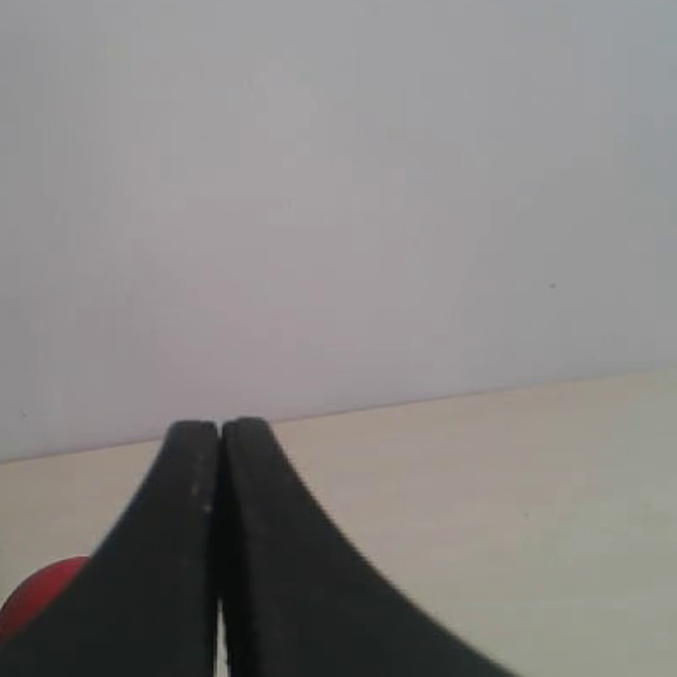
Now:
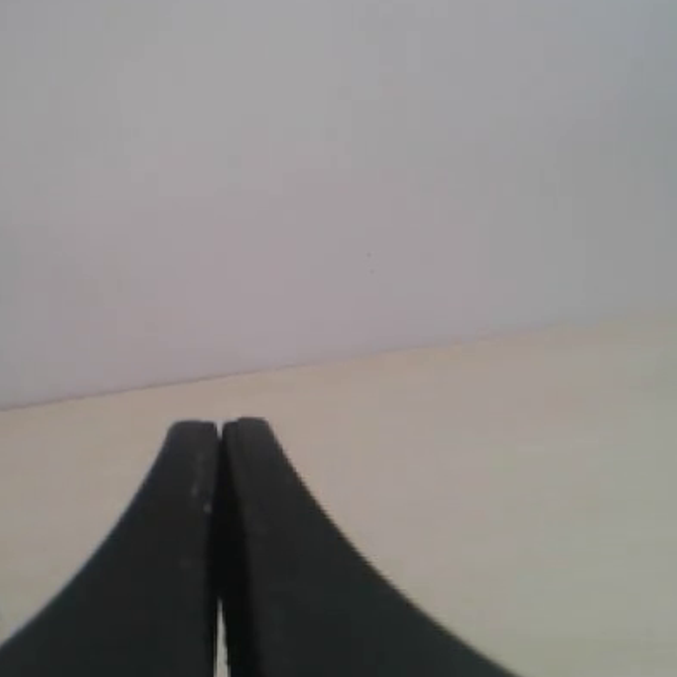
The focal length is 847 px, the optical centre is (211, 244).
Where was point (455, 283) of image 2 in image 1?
[653, 306]
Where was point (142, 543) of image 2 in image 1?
on the gripper
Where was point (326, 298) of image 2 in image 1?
[506, 325]
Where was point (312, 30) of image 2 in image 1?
[483, 47]
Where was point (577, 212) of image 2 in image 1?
out of view
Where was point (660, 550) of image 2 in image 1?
out of view
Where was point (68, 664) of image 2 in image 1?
on the gripper
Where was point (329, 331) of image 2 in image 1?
[511, 359]
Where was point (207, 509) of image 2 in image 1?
on the gripper
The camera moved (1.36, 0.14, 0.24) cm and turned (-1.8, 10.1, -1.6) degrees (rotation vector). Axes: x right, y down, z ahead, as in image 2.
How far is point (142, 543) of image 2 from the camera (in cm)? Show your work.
In image 1: it moves with the camera, so can't triangulate
Depth by eye ≈ 8.4 cm
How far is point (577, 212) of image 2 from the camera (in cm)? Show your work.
In image 1: out of view, so can't triangulate
Depth by eye ≈ 65.7 cm
